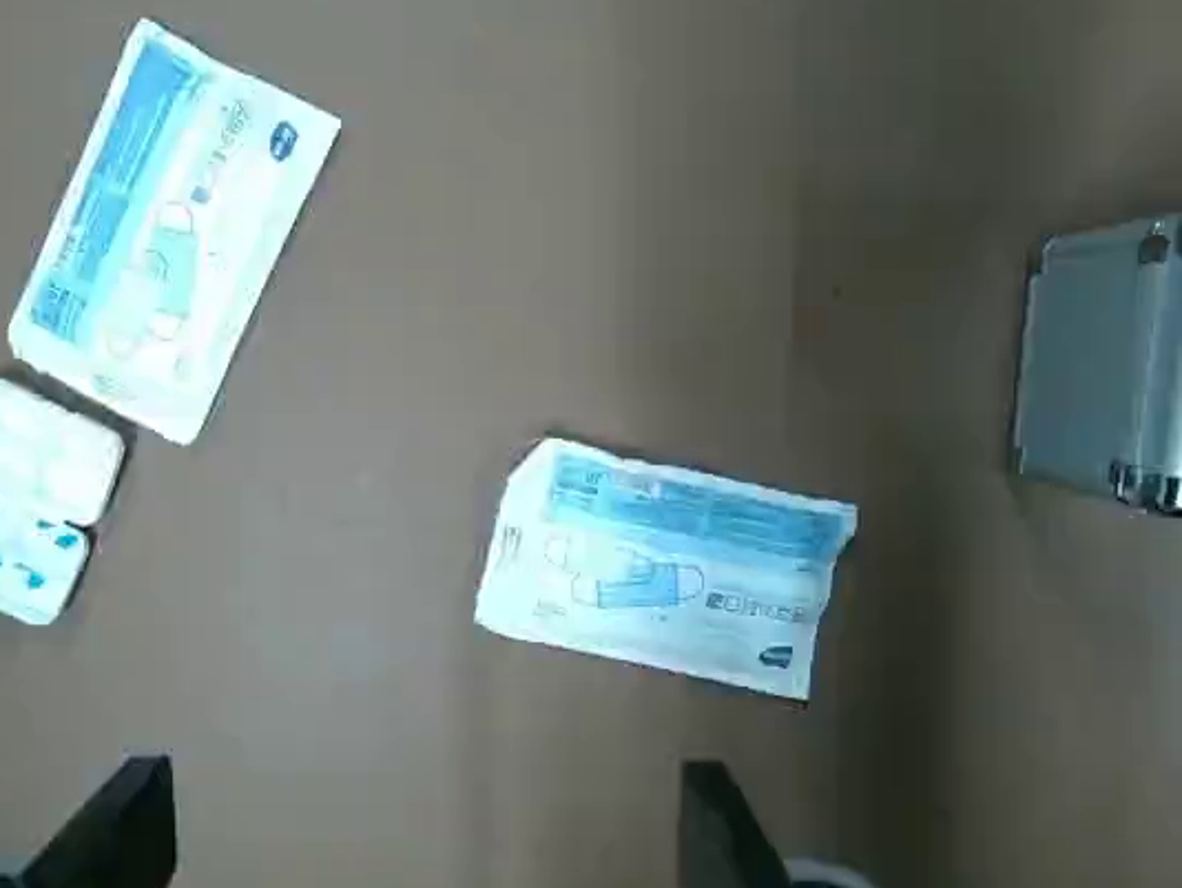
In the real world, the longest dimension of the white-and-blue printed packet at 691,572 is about 0.241m.
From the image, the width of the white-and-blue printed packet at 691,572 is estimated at 0.140m.
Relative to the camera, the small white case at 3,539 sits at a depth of 0.622m.
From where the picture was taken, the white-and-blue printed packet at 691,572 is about 0.599m away.
